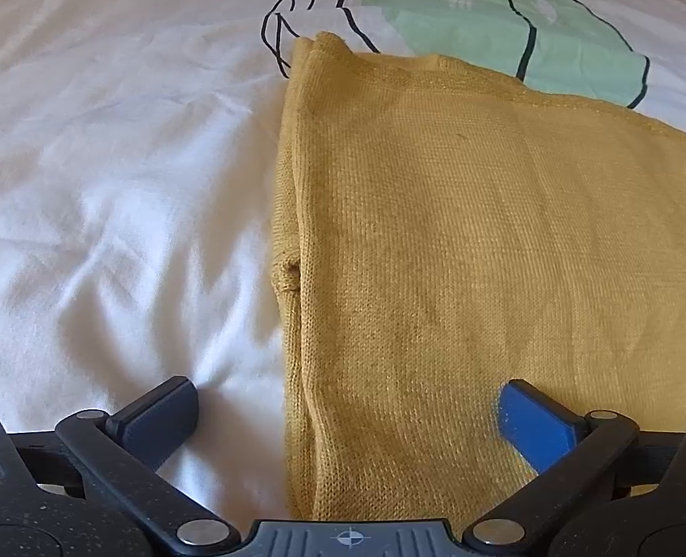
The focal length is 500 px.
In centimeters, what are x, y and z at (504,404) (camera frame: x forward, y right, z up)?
(13.1, 4.5, -3.5)

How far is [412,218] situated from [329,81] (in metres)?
0.083

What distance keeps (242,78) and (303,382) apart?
15.2 centimetres

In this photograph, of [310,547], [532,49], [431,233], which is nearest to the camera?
[310,547]

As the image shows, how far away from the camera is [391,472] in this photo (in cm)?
12.3

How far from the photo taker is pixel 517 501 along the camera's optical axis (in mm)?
70

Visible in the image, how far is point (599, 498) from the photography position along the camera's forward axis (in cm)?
7.6

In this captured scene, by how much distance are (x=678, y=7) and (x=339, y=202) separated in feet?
1.880

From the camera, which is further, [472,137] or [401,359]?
[472,137]

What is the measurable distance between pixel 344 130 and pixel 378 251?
6.1 centimetres

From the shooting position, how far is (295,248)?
154mm

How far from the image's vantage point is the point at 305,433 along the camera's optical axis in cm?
12.7

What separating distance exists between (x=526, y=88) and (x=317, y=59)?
122mm

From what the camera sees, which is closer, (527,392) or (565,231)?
(527,392)

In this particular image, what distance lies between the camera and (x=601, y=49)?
11.78 inches

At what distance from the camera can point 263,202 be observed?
0.173 meters

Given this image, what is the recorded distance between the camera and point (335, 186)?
17.1 centimetres

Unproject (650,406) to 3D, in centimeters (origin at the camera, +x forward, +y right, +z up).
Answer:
(14.4, 10.5, -4.4)

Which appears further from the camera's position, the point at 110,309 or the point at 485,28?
the point at 485,28

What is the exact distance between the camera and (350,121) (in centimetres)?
20.0

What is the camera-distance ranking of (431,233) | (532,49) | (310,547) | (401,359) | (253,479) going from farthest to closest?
(532,49)
(431,233)
(401,359)
(253,479)
(310,547)

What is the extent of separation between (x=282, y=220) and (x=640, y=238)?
15.1 centimetres

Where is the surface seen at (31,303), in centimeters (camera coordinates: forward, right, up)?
(13.2, -9.6, -0.8)
